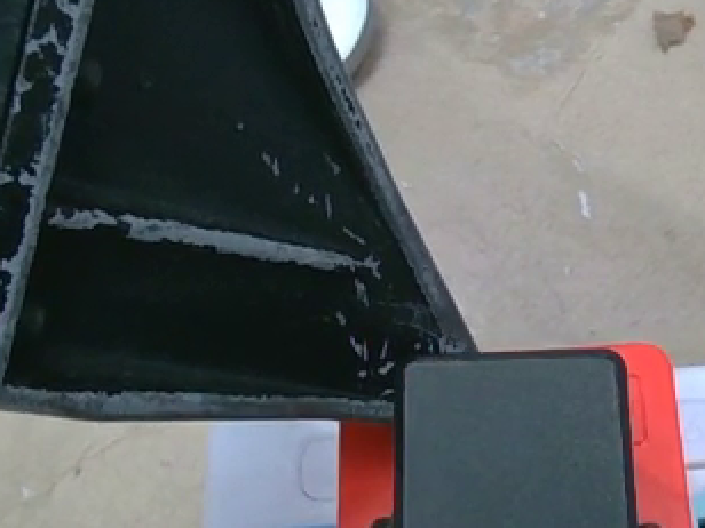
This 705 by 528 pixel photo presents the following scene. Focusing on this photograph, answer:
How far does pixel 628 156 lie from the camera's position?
0.970ft

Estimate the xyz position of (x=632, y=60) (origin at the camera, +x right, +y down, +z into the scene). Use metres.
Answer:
(0.089, -0.065, 0.314)

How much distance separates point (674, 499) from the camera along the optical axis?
6.00 inches

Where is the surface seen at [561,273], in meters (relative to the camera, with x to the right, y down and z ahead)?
(0.060, 0.002, 0.280)

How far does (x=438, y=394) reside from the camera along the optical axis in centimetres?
12.2

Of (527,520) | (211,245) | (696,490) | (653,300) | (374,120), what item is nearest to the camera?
(527,520)

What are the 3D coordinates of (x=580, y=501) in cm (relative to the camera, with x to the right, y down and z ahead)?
(2.7, 2.8, 11.2)

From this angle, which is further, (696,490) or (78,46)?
(696,490)

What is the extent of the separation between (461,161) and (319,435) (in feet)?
0.360

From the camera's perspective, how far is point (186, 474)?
0.273 m

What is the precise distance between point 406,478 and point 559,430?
19 millimetres

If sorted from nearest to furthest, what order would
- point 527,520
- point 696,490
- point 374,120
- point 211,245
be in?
point 527,520, point 211,245, point 696,490, point 374,120

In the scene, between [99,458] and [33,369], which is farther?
[99,458]

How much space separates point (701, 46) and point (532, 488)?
0.237 m

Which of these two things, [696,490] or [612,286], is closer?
[696,490]

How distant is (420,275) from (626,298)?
13.4 centimetres

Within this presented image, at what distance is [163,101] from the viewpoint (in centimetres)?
13.1

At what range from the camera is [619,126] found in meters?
0.302

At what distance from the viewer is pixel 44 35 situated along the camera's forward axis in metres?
0.114

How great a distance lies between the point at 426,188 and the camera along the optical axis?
0.304 m

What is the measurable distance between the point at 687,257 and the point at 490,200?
61 mm

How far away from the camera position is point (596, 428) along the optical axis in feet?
0.382

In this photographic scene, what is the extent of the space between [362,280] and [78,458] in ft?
0.521
